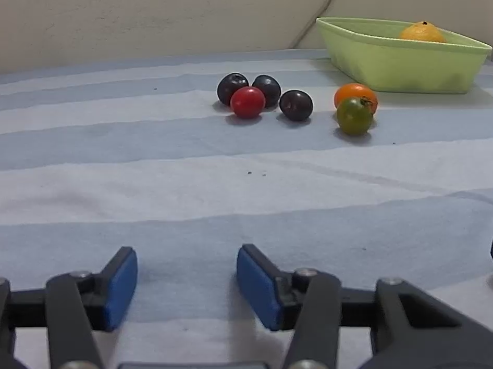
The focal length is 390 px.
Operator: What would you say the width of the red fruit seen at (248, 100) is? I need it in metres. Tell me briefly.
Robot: Around 0.03 meters across.
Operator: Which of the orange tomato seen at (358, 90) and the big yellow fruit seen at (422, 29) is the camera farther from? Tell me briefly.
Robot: The big yellow fruit, it's more distant.
